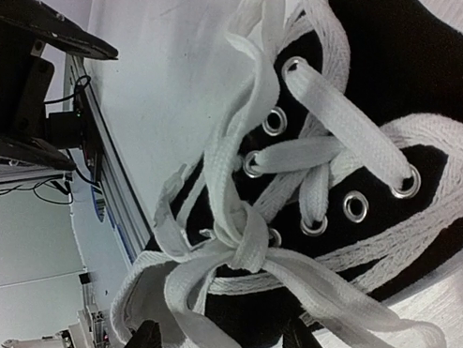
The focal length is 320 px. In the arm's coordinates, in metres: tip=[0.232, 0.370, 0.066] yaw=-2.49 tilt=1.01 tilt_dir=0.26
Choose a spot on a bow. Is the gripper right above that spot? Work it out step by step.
Bow: pixel (244, 239)
Spot straight below the gripper: (257, 320)
Offset right in the picture: about 0.007 m (measured parallel to the ground, though from here the point appears left of the landing spot)
Offset up in the picture: about 0.034 m
Picture right, in the arm's axes = (cos(yaw), sin(yaw)) = (cos(-2.49), sin(-2.49)) = (-0.795, -0.606)
Picture up, in the arm's axes = (-sin(yaw), cos(yaw)) = (0.606, -0.795)
Move = offset right * picture right + offset up * picture up = 0.007 * (-0.795, -0.606) + 0.034 * (0.606, -0.795) = (0.015, -0.031) m
Goal = tip + move = (0.232, 0.370) + (0.015, -0.031) = (0.247, 0.339) m
Length of the move = sqrt(0.015^2 + (-0.031)^2) = 0.034 m
Lined up (within 0.02 m)? 0.034 >= 0.02, so no
